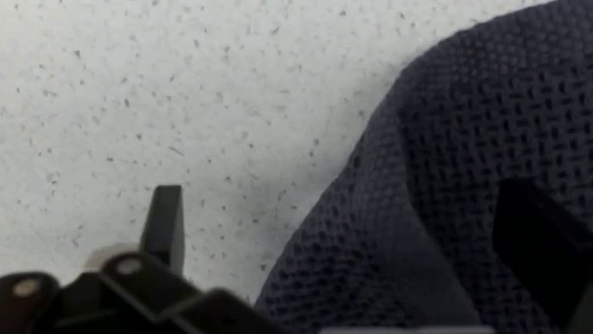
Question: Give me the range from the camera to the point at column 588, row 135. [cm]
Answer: around 16.9 cm

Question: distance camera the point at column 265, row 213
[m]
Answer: around 0.210 m

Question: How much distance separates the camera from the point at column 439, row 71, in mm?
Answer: around 171 mm

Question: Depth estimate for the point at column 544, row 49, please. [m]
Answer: around 0.167 m

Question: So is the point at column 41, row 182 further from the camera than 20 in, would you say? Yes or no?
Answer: no

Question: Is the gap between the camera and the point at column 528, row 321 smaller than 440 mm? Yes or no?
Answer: yes

